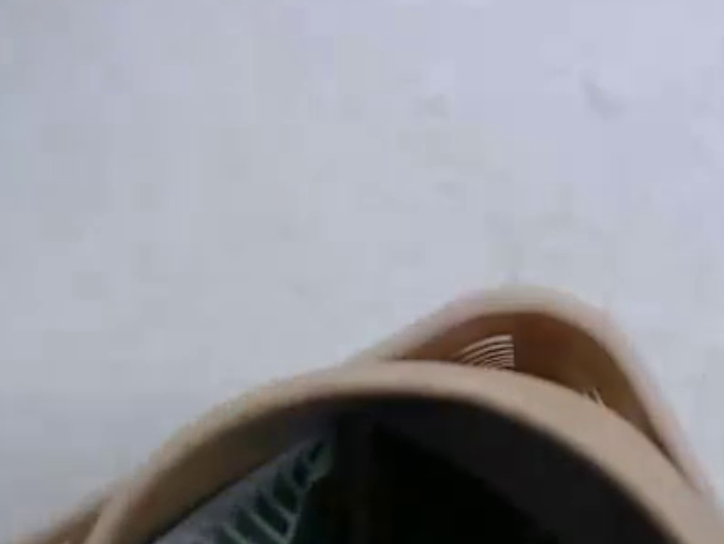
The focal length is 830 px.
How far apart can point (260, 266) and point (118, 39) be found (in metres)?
0.095

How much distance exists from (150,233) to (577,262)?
140 millimetres

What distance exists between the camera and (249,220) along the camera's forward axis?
275 millimetres

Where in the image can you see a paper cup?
(581, 432)

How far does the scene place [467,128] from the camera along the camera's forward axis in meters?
0.266

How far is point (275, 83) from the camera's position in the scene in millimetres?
280

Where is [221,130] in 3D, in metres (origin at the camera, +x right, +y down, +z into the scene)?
(-0.046, -0.047, 0.281)

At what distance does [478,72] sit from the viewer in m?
0.268

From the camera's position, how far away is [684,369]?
24.4 centimetres

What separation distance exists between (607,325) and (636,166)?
1.97 inches

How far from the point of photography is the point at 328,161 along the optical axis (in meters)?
0.273

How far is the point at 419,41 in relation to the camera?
0.273 metres

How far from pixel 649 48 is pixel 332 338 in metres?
0.134

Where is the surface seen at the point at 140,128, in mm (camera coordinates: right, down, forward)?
(-74, -48, 287)

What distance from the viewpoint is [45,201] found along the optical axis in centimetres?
29.0
